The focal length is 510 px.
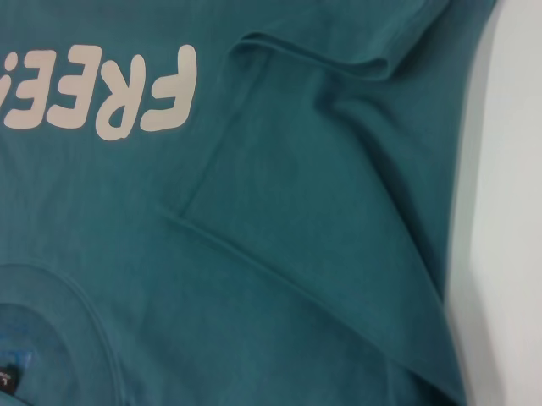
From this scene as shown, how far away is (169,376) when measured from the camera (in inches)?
9.69

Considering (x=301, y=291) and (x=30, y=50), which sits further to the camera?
(x=30, y=50)

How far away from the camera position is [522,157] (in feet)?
0.651

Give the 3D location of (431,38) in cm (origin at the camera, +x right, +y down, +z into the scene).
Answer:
(6.6, -7.1, 21.8)

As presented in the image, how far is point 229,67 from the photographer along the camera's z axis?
270mm

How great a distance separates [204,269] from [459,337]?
0.390ft

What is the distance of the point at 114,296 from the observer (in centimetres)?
27.2

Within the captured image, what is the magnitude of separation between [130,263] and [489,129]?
18.5cm

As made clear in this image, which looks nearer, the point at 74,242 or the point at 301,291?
the point at 301,291

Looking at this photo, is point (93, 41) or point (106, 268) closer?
point (106, 268)

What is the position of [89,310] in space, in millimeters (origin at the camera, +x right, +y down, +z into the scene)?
(-101, 57, 279)

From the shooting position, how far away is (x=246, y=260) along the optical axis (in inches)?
9.29

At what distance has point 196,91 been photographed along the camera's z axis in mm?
277

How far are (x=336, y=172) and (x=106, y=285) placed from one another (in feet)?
0.463

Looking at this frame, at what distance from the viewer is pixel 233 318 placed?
23.7cm

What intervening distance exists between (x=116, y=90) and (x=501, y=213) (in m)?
0.221

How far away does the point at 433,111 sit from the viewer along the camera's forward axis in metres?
0.211

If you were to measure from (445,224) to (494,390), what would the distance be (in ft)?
0.205

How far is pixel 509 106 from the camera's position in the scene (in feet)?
0.669

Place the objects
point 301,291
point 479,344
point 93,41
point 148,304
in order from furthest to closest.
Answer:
point 93,41
point 148,304
point 301,291
point 479,344

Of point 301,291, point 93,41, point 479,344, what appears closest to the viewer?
point 479,344

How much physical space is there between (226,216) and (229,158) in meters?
0.030

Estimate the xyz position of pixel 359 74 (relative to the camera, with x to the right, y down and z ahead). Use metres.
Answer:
(0.038, -0.059, 0.231)
